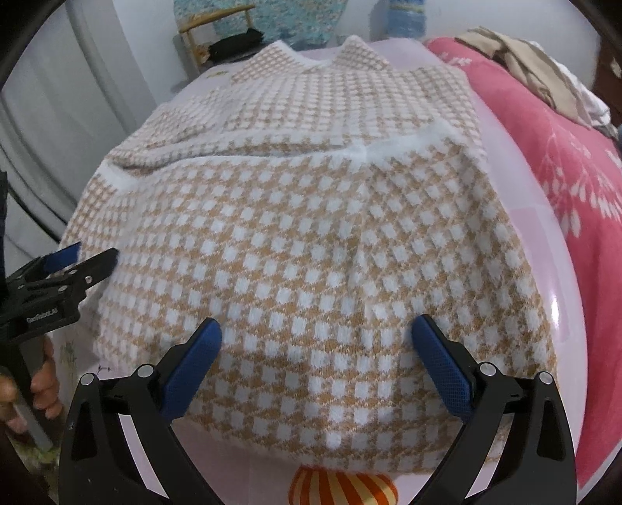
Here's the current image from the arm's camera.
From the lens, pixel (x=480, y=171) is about 9.2 cm away.
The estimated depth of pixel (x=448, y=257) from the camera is 10.6 cm.
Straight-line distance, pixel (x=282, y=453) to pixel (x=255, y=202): 13.5 cm.
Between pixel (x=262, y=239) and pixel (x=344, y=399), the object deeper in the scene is pixel (x=262, y=239).
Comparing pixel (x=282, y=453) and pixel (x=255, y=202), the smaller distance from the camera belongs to pixel (x=282, y=453).
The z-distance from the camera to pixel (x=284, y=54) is 27.1 cm.
